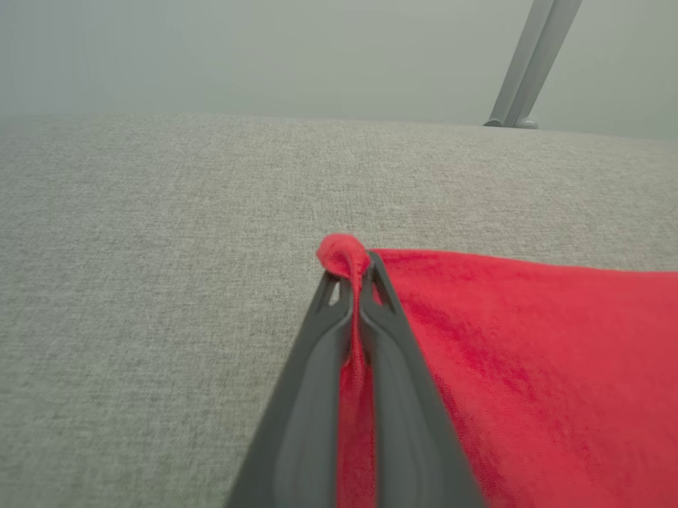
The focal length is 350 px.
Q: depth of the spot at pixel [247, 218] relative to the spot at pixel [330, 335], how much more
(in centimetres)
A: 9.8
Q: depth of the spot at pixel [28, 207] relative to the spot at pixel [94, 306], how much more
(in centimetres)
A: 3.9
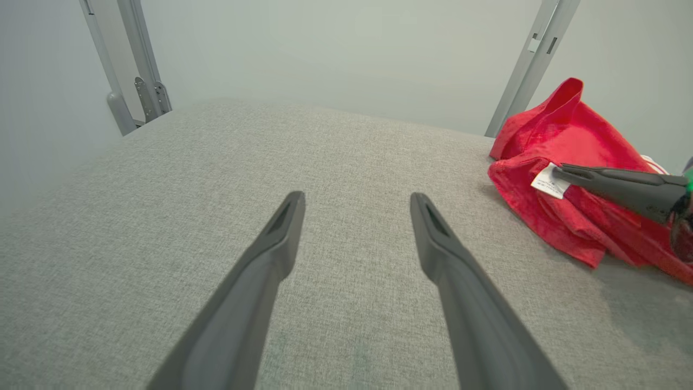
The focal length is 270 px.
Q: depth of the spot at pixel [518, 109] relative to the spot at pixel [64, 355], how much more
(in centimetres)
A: 52.3
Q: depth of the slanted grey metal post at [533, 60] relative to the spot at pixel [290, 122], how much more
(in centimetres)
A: 22.1
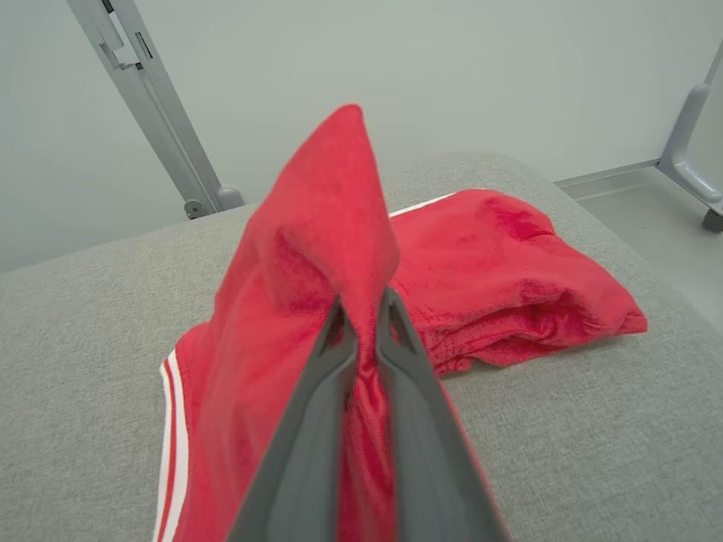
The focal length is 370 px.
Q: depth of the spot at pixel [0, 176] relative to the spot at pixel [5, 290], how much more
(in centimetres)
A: 20.5
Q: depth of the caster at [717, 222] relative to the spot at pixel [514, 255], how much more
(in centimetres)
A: 56.7
